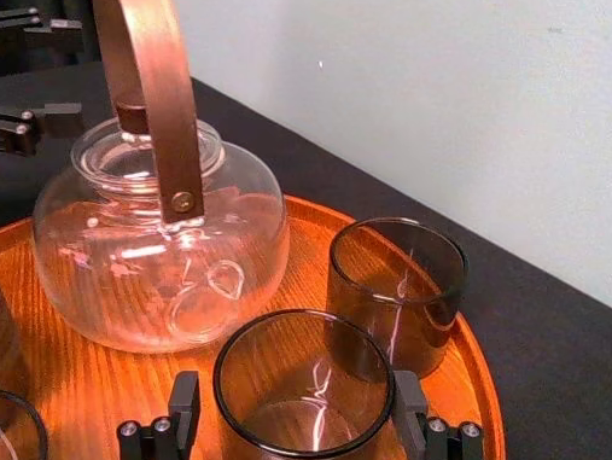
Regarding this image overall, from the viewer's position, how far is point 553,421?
23.6cm

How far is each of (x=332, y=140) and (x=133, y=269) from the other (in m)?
0.308

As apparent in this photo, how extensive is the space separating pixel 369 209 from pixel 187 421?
273mm

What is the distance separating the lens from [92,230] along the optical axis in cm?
22.5

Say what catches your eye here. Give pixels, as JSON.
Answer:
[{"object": "glass", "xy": [304, 429]}]

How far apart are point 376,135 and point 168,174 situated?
0.895 feet

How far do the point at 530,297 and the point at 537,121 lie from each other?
0.374 ft

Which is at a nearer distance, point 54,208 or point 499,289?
point 54,208

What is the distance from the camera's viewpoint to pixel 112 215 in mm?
224

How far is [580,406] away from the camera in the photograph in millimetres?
244

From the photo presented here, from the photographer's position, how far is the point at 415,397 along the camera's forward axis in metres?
0.163

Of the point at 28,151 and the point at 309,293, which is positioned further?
the point at 309,293

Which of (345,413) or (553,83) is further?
(553,83)

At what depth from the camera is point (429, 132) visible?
388 mm

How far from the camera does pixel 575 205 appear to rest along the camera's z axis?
314 mm

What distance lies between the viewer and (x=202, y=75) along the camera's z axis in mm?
669

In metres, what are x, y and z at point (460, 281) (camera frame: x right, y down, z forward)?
(0.071, 0.024, 0.224)

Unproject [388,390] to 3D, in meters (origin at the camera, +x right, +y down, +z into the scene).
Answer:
(0.029, 0.057, 0.169)
